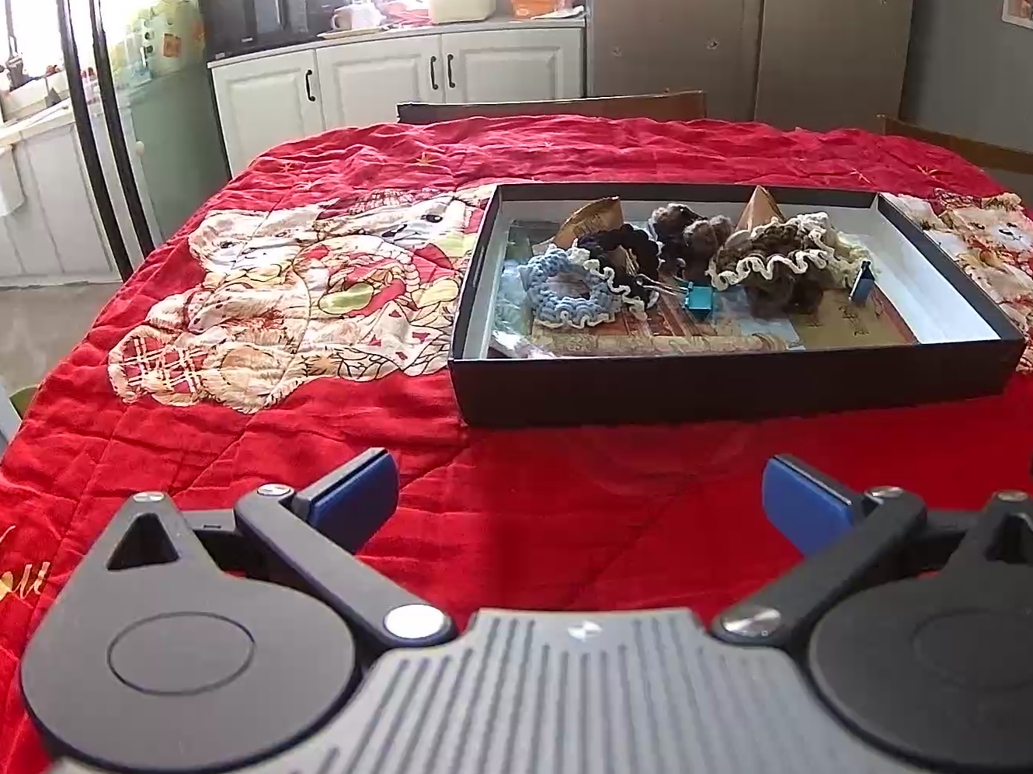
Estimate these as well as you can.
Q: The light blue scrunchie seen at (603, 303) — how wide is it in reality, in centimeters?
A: About 4.7 cm, judging by the image.
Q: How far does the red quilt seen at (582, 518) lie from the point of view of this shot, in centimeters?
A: That's 23.2 cm.
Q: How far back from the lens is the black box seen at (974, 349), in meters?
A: Looks like 0.262 m.
